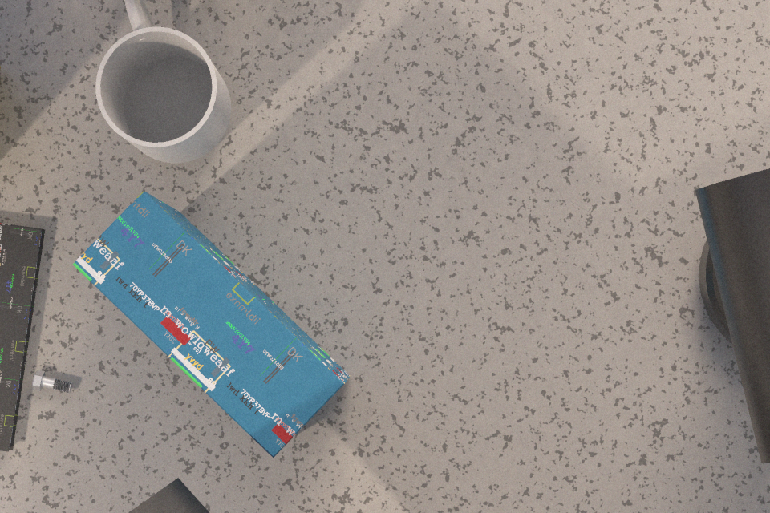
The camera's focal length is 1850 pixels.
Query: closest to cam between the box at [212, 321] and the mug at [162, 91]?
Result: The box
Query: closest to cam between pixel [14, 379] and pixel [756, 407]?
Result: Pixel [756, 407]
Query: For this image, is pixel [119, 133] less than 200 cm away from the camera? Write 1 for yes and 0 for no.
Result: 1
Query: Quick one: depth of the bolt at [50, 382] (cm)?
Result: About 127 cm
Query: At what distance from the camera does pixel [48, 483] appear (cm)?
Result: About 128 cm
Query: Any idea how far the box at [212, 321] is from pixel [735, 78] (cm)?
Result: About 43 cm
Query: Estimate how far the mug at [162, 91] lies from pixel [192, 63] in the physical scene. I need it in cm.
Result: About 3 cm
